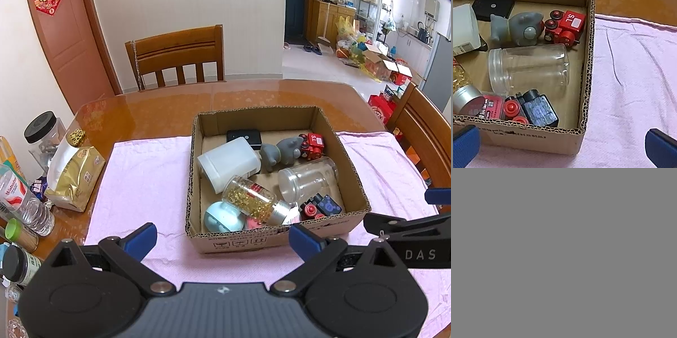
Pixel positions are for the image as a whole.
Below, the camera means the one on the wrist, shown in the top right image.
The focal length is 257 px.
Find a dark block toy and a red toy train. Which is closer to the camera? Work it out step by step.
Dark block toy: pixel (538, 105), depth ≈ 27.9 cm
Red toy train: pixel (567, 28), depth ≈ 34.5 cm
Compare the depths: 27.9 < 34.5
Answer: dark block toy
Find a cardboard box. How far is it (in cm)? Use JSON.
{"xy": [590, 47], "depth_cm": 28.7}
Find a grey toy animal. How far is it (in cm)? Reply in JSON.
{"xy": [519, 29], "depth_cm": 32.5}
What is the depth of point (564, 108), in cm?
31.1
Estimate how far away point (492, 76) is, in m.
0.276
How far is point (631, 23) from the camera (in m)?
0.416
